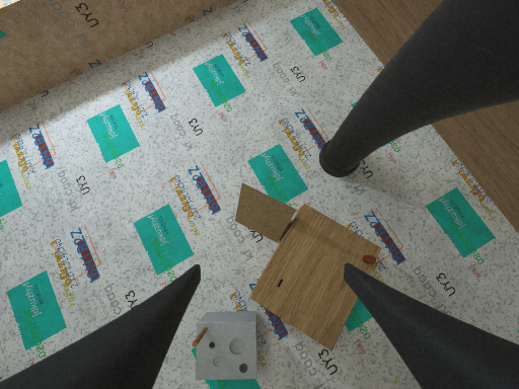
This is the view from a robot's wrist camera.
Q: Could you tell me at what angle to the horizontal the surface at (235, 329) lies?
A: about 0 deg
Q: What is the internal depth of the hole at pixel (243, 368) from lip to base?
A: about 0.022 m
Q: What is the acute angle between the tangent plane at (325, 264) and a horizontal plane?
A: about 0 deg
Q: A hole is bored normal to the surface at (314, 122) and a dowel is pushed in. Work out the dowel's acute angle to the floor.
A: about 90 deg
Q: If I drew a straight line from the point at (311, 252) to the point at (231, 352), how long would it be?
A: about 0.218 m
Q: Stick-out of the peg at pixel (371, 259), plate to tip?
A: about 0.022 m
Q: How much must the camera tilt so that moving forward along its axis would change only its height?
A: about 13 deg
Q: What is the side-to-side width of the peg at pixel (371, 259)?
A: about 0.015 m
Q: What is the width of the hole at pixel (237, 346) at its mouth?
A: about 0.027 m
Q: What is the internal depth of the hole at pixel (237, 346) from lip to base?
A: about 0.010 m
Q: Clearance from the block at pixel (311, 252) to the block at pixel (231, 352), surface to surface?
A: about 0.026 m
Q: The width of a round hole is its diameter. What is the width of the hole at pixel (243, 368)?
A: about 0.015 m
